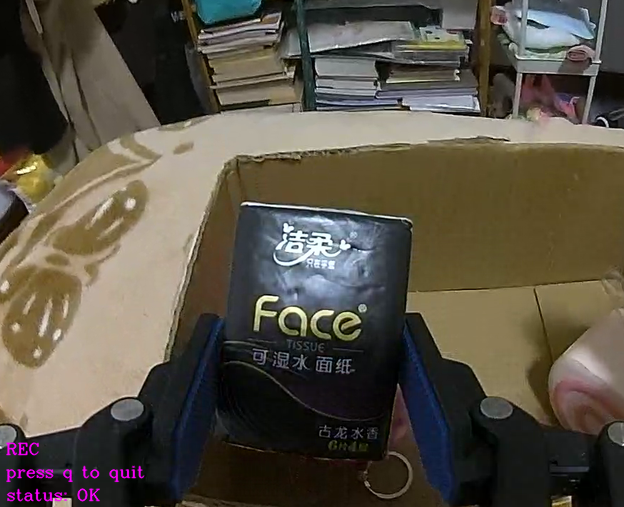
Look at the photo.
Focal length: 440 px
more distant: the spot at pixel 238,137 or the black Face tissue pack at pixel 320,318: spot at pixel 238,137
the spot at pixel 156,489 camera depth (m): 0.066
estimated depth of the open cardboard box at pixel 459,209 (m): 0.208
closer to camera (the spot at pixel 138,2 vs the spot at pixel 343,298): spot at pixel 343,298
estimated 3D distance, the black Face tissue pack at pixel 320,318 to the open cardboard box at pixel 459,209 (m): 0.129
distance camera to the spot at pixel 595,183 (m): 0.189
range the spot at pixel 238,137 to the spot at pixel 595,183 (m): 0.335
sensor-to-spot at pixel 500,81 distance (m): 0.942
